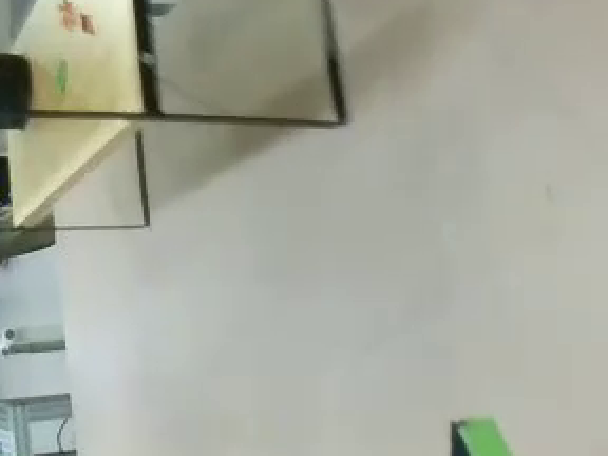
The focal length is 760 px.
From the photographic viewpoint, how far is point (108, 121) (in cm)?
51.4

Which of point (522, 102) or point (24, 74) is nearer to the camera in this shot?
point (522, 102)

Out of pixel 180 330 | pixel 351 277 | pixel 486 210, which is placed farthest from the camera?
pixel 180 330

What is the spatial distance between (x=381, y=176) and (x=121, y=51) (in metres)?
0.196

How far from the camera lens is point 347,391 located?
555 mm

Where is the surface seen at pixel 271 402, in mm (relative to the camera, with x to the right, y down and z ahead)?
(-27, 152, 652)

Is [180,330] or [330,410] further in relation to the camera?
[180,330]

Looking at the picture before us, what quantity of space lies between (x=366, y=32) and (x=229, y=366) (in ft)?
1.147

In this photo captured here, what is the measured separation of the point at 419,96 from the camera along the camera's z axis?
1.582ft

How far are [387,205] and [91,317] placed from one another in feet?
2.231

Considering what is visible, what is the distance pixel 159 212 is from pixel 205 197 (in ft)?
0.407

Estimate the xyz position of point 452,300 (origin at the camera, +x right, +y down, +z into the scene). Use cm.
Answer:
(9.2, 4.5, 46.1)

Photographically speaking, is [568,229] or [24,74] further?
[24,74]

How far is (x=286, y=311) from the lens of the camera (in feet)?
2.054

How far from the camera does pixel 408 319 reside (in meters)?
0.497

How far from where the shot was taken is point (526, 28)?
403 mm

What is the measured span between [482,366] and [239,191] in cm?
32.1

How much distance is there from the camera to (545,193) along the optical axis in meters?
0.399

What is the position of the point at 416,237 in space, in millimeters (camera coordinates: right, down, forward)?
(74, 6, 490)

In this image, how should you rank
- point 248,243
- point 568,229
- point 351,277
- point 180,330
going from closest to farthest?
point 568,229
point 351,277
point 248,243
point 180,330

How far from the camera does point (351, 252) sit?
1.806 ft

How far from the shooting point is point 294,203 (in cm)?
61.3

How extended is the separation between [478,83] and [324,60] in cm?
16.3
